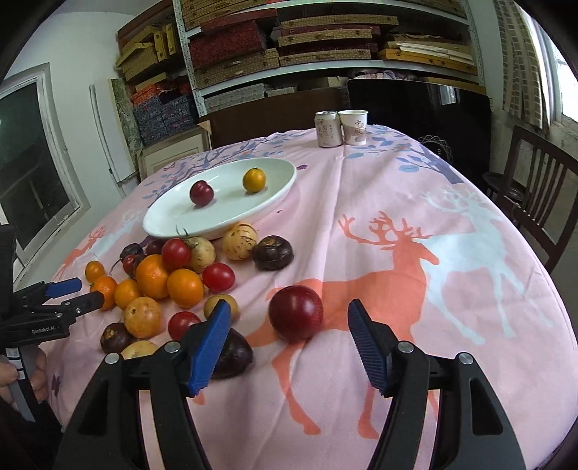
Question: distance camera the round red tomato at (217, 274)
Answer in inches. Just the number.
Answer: 7.6

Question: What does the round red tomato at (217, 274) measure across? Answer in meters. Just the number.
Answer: 0.028

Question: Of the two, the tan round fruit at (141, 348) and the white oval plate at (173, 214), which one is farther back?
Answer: white oval plate

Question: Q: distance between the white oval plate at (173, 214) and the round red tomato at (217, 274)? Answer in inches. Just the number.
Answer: 8.6

